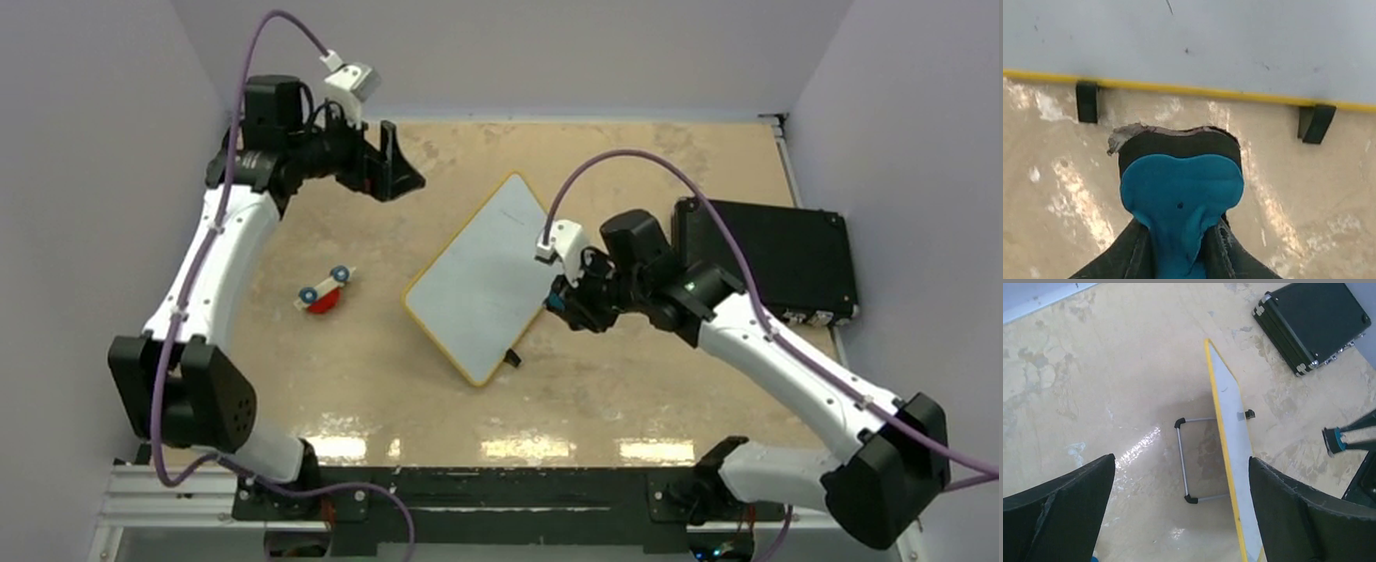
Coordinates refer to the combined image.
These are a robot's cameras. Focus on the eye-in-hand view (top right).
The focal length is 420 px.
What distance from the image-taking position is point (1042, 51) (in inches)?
9.51

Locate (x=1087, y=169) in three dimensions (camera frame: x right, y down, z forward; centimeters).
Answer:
(-7.2, 2.1, 29.4)

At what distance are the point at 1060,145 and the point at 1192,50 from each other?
0.393ft

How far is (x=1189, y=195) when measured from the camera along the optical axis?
121 mm

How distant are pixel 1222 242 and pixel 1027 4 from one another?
0.163 m

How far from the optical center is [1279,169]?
0.300 m

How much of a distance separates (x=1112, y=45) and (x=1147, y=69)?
0.025 meters

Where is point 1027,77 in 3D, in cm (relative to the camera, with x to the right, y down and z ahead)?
(-10.1, -3.9, 26.6)

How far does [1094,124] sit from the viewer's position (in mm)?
294

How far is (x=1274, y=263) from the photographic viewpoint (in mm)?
299

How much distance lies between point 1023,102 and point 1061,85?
0.028 meters

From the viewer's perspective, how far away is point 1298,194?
0.985 ft

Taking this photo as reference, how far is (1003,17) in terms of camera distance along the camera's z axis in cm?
22.1

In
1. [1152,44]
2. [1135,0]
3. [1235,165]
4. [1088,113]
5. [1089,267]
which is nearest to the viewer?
[1089,267]

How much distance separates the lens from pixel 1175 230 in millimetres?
125

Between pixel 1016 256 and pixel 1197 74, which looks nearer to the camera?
pixel 1197 74

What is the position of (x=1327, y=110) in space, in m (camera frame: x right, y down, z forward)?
(0.088, -0.018, 0.270)

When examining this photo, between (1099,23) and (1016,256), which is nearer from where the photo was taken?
(1099,23)

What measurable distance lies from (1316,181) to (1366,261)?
0.233 feet

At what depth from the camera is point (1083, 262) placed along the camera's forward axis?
29.4 centimetres

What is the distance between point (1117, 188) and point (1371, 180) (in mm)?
182

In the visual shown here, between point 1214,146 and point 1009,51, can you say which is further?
point 1009,51

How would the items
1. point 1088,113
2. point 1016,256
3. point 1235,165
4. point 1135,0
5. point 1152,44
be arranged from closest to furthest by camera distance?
point 1235,165 < point 1135,0 < point 1152,44 < point 1088,113 < point 1016,256
